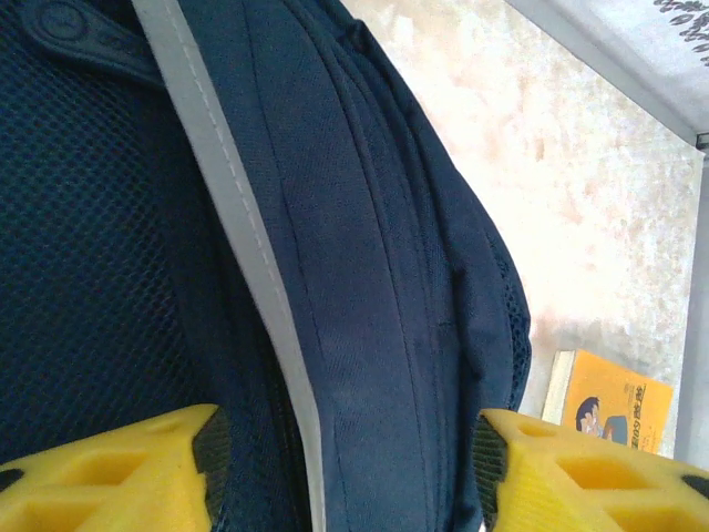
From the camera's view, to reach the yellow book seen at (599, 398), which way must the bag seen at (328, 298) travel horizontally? right
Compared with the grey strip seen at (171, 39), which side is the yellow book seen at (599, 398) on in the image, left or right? right
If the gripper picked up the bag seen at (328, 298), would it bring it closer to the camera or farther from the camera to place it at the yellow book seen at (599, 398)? farther
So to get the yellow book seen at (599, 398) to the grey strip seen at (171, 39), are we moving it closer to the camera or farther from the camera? closer
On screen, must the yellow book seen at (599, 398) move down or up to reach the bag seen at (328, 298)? up
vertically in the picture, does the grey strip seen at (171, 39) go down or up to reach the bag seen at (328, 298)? down
